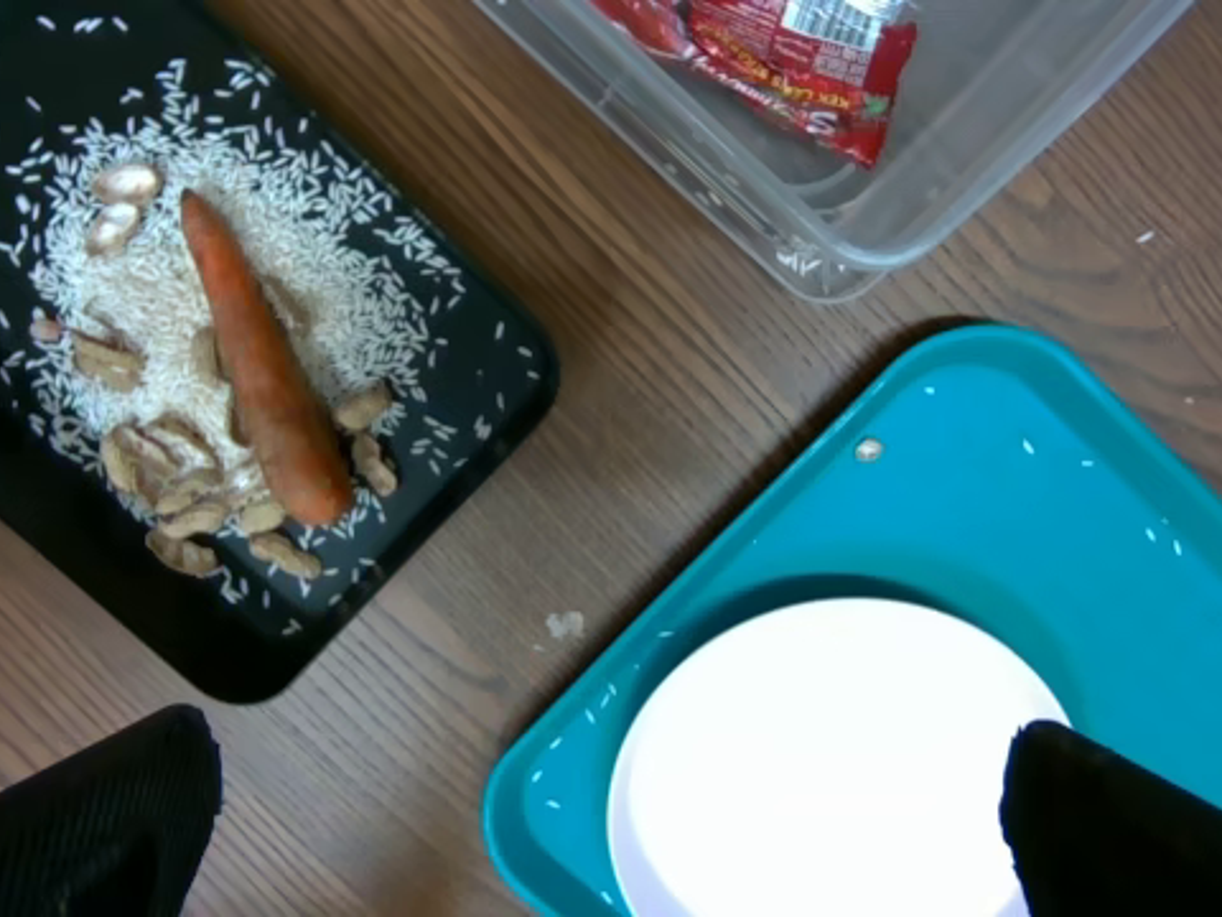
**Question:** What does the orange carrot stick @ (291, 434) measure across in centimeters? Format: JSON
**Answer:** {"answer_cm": 2.4}

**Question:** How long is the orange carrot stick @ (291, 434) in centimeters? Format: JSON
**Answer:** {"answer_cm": 13.2}

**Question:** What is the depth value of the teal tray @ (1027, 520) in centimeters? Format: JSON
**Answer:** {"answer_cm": 31.8}

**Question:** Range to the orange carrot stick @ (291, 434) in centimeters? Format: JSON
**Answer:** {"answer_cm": 29.9}

